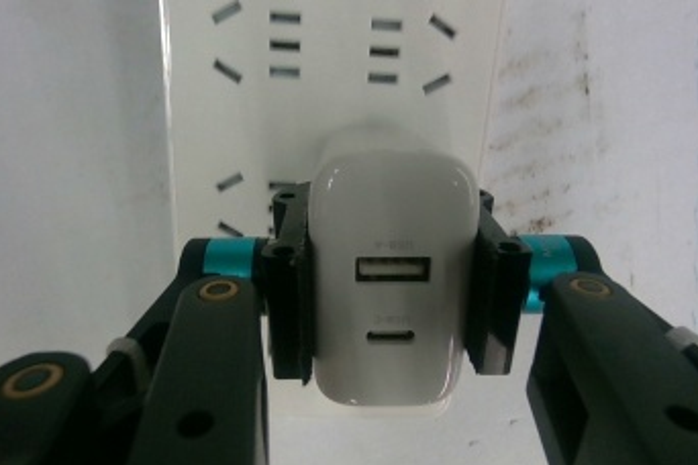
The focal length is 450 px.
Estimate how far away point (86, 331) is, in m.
0.16
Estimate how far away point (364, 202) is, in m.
0.07
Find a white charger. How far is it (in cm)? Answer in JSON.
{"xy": [392, 219], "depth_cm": 6.7}
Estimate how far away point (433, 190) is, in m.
0.07
